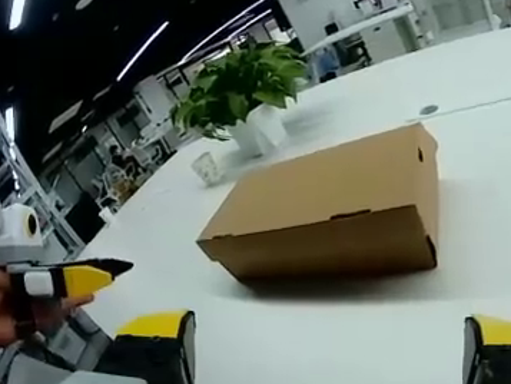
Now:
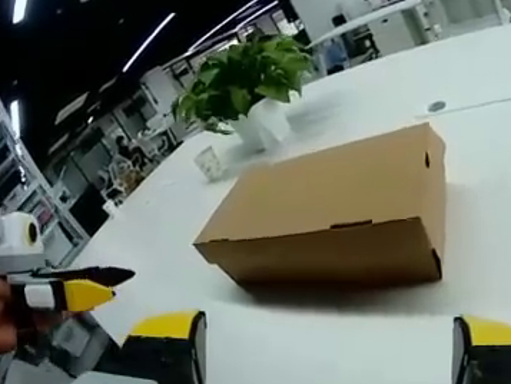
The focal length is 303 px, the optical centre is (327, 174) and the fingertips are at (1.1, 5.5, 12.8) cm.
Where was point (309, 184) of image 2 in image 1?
[308, 181]
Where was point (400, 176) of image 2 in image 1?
[394, 170]
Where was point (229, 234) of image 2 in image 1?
[232, 229]
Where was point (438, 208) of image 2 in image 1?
[432, 201]
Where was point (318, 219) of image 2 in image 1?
[318, 212]
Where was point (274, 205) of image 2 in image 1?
[274, 202]
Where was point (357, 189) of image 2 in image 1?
[353, 184]
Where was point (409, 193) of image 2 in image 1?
[404, 184]
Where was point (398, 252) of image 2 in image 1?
[394, 241]
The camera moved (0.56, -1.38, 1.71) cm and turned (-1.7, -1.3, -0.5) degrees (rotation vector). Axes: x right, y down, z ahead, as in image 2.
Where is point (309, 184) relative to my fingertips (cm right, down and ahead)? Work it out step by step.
Match in image 1: (308, 181)
Lens distortion: small
Corrected for the turn = (308, 181) rotated by (1.7, 1.3, 0.5) degrees = (315, 172)
Shift in y = 172 - 184 = -12 px
Pixels from centre = 172 - 174 = -2 px
Depth = (focal length * move down - pixels from centre * move ahead) / shift = (303 * (-1.38) - (-2) * 1.71) / (-12) = (-418.14 - (-3.42)) / (-12) = -414.72 / (-12) = 34.6 cm
Right of the camera = (x - centre x) * depth / focal length = (309 - 327) * 34.6 / 303 = -2.1 cm
Down from the camera = (y - centre y) * depth / focal length = (184 - 174) * 34.6 / 303 = 1.1 cm
Offset = (right, down, depth) - fingertips = (-2.1, 1.1, 34.6) - (1.1, 5.5, 12.8) = (-3.2, -4.4, 21.8) cm
Between the fingers? no
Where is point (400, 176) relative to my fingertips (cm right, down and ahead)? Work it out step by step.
Match in image 1: (394, 170)
Lens distortion: too large to triangulate
Estimated depth ≈ 27.6 cm
Right of the camera ≈ 6.8 cm
Down from the camera ≈ 0.2 cm
Offset = (right, down, depth) - fingertips = (6.8, 0.2, 27.6) - (1.1, 5.5, 12.8) = (5.7, -5.3, 14.8) cm
Between the fingers? no
